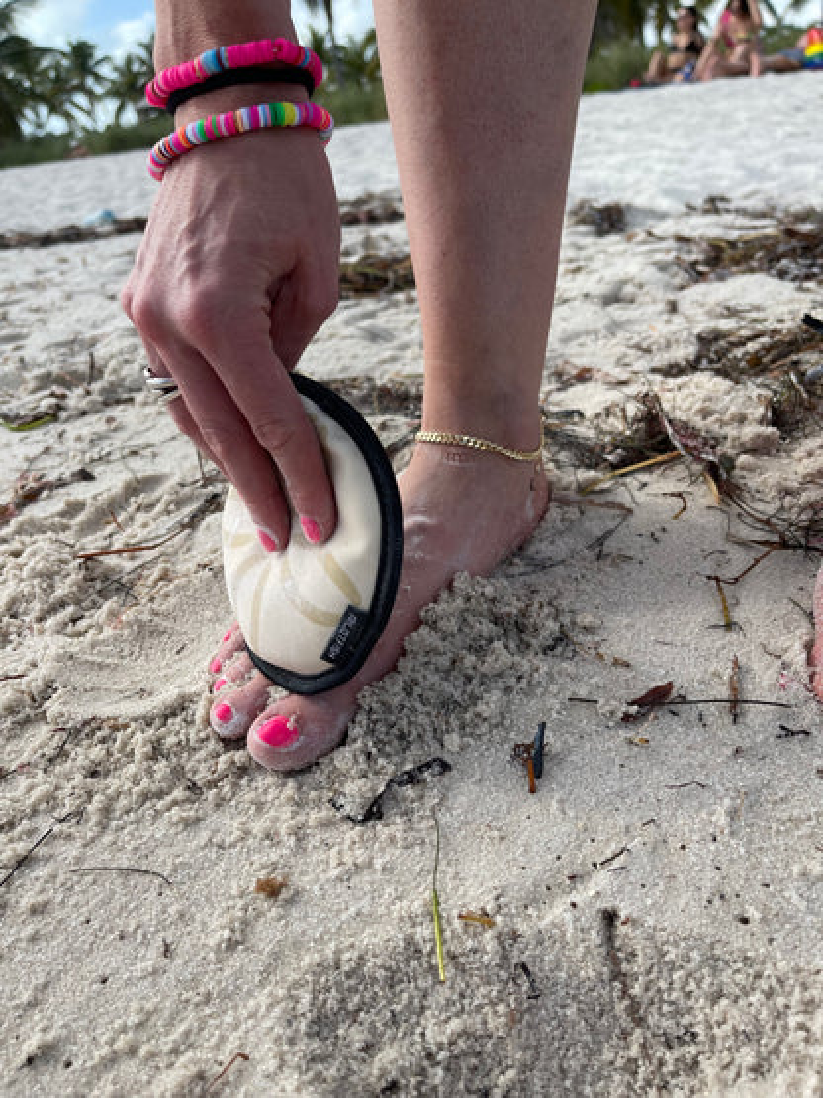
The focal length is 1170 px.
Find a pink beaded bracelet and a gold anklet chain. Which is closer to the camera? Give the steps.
Pink beaded bracelet: at (238, 127), depth ≈ 45.0 cm
Gold anklet chain: at (479, 446), depth ≈ 61.4 cm
Depths: 45.0 < 61.4
Answer: pink beaded bracelet
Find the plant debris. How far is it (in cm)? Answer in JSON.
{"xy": [394, 784], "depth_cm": 50.7}
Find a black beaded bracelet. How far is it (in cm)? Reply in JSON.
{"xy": [240, 78], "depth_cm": 45.9}
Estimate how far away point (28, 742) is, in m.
0.555
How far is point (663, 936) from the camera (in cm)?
43.6
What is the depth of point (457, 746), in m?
0.517
